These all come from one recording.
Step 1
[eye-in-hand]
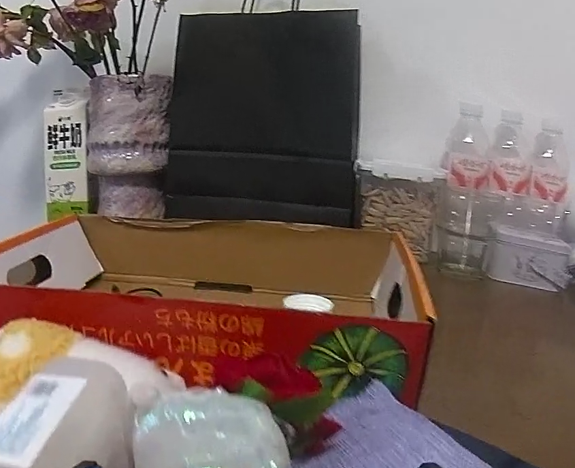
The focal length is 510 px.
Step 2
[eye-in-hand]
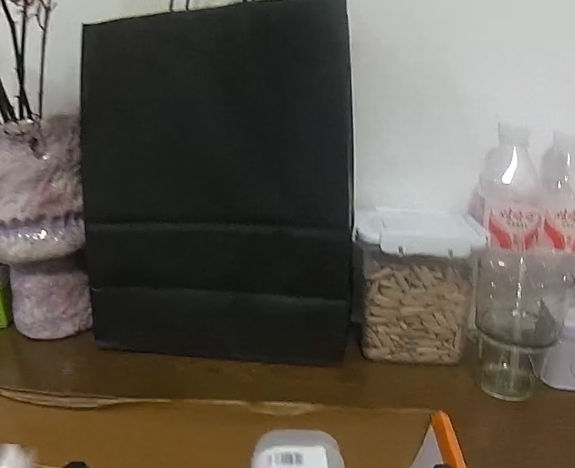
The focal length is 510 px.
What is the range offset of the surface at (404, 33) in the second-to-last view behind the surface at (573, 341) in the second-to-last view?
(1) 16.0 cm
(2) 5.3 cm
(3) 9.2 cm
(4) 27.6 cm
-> 4
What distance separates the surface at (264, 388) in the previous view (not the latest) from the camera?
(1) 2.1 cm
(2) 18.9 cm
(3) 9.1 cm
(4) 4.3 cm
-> 2
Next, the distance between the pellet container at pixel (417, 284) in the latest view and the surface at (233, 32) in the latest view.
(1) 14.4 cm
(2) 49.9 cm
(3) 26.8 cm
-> 3
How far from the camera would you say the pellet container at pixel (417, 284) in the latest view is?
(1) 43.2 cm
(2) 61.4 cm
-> 1
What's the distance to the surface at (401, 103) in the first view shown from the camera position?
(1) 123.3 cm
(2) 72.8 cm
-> 2
